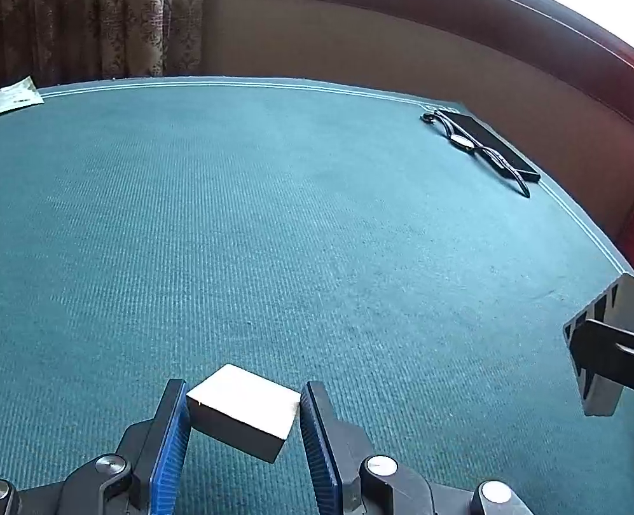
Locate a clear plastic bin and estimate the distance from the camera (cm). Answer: I don't see a clear plastic bin.
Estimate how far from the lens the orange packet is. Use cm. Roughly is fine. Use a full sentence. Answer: This image doesn't seem to have an orange packet in it.
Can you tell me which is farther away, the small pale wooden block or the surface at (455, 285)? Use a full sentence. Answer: Looking at the small pale wooden block and the surface at (455, 285), the one further back is the surface at (455, 285).
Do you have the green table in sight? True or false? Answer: True
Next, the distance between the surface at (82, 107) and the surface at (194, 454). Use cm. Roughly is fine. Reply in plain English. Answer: Straight-line distance, the surface at (82, 107) to the surface at (194, 454): 38 centimeters.
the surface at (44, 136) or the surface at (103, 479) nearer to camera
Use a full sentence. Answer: Of the surface at (44, 136) and the surface at (103, 479), nearest the camera position is the surface at (103, 479).
